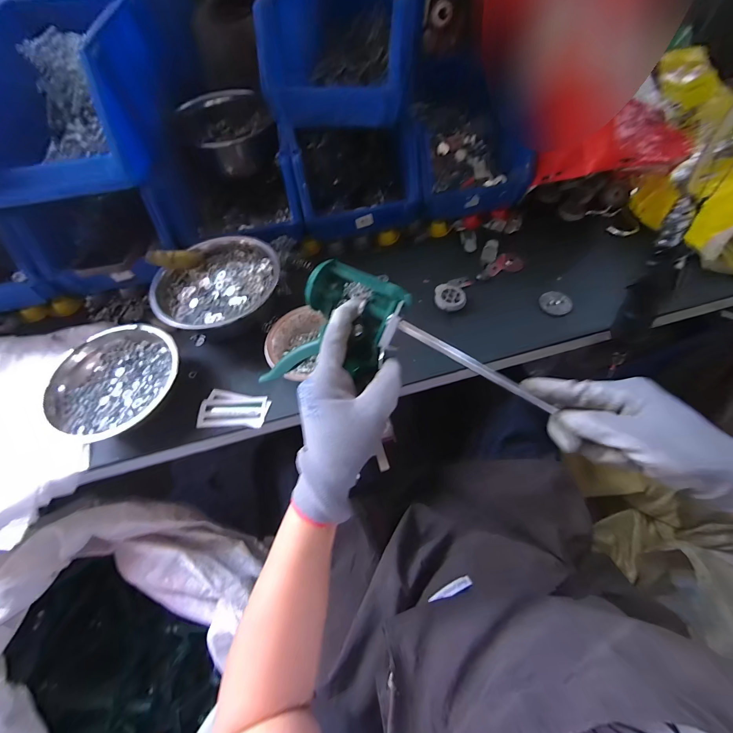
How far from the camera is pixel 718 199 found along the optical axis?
19.58 inches

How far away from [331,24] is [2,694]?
1211mm

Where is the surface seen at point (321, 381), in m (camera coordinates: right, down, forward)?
(-0.035, 0.011, 0.242)

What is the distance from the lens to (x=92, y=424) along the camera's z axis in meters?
0.407

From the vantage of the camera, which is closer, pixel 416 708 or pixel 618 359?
pixel 416 708

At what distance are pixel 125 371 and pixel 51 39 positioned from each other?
53.9 centimetres

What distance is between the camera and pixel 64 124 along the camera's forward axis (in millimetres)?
511

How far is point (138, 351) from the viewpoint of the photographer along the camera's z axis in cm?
46.4

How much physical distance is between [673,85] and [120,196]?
4.267 feet

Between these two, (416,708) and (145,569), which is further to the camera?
(145,569)

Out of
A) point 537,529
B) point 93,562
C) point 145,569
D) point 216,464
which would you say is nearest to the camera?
point 537,529

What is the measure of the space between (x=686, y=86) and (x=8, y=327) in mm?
1506

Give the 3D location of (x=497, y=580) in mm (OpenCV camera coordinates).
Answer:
(153, 249, 364)

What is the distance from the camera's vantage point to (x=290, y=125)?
489 millimetres

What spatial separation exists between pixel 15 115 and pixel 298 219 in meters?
0.463

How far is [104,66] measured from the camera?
1.323ft

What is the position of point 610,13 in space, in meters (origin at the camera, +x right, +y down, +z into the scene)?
(0.419, -0.605, 0.535)

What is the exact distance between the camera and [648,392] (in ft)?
0.798

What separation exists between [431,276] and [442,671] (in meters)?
0.500

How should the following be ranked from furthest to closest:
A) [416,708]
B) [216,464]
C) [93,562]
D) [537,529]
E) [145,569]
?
1. [216,464]
2. [93,562]
3. [145,569]
4. [537,529]
5. [416,708]

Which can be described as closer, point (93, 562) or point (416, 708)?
point (416, 708)

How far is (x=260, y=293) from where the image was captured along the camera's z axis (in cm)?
46.4

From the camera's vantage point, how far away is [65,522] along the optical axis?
43.0 centimetres
